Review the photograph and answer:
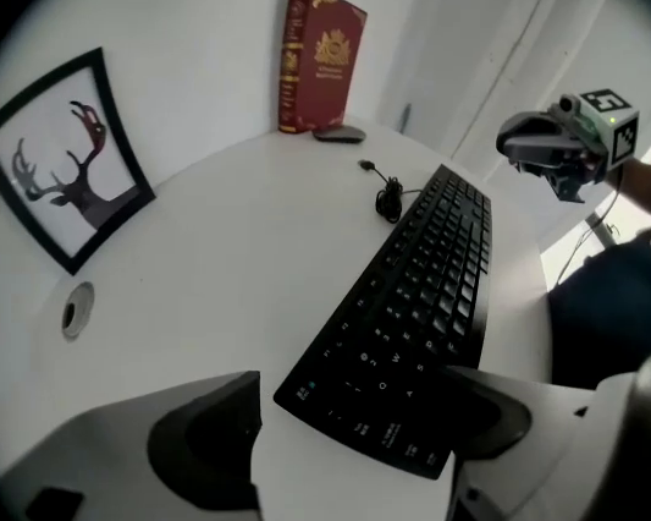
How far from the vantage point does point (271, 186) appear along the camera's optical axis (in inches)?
9.01

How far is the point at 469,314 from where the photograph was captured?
0.444ft

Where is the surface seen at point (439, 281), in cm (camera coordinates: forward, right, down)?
(13.4, 9.3, 1.7)

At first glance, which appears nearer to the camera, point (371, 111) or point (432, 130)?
point (371, 111)

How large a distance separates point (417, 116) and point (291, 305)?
3.511 ft

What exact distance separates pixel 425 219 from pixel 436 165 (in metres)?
0.255

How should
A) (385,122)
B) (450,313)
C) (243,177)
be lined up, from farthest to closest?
(385,122), (243,177), (450,313)

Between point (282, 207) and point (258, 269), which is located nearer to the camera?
point (258, 269)

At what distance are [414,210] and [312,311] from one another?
175 mm

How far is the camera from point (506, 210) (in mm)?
313

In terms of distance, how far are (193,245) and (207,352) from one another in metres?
0.107

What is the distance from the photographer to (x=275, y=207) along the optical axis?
0.207 meters

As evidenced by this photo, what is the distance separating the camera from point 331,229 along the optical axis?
7.72 inches

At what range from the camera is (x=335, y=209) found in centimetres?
21.5

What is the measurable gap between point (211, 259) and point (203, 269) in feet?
0.039

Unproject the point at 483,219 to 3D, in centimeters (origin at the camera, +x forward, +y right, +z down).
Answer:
(23.1, 24.7, -7.1)

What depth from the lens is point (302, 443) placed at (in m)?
0.089

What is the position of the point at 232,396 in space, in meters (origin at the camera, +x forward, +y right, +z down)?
(0.056, -0.036, 0.050)

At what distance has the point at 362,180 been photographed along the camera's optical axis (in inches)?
10.25

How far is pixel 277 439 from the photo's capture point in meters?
0.089

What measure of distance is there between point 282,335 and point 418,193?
276mm

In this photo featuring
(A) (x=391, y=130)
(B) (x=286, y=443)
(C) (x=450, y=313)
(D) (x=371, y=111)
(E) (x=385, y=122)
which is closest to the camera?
(B) (x=286, y=443)

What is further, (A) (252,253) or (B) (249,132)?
(B) (249,132)
